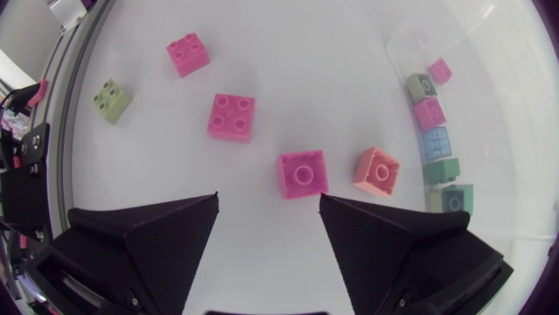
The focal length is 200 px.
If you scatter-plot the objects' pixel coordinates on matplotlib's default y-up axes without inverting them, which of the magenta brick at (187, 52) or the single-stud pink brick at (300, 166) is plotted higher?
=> The single-stud pink brick.
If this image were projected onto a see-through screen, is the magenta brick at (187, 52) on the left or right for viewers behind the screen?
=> Right.
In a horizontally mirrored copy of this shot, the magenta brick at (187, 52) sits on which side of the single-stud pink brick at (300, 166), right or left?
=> Right.
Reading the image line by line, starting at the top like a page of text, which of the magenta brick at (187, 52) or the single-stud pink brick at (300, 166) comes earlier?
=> The magenta brick.
